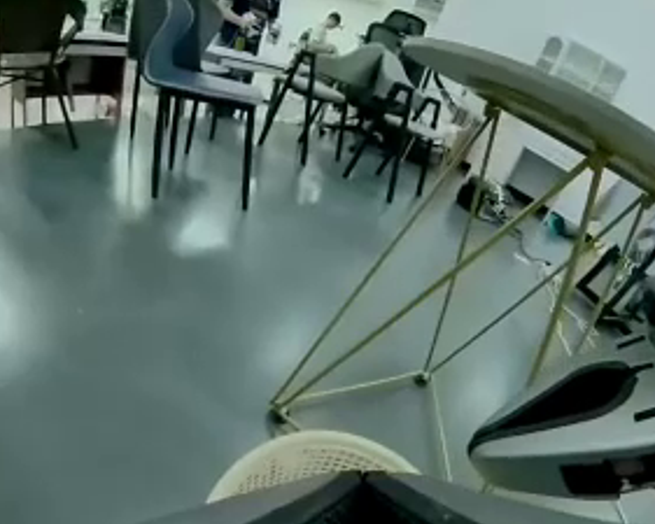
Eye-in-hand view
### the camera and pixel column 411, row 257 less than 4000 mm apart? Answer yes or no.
yes

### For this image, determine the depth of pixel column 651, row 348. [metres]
approx. 0.134 m

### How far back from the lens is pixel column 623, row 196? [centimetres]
approx. 162.1 cm

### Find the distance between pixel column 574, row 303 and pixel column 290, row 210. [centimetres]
approx. 171.7 cm

